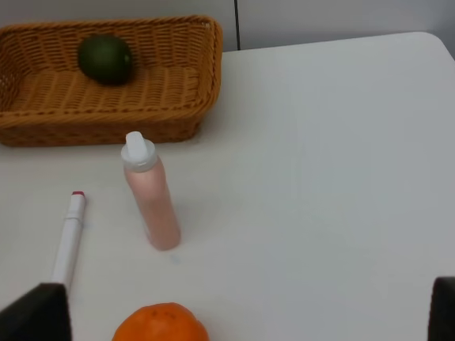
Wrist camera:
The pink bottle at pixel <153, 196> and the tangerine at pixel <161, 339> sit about 108 mm from each other.
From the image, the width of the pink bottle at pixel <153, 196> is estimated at 28 mm.
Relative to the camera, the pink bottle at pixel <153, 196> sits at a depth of 378 mm.
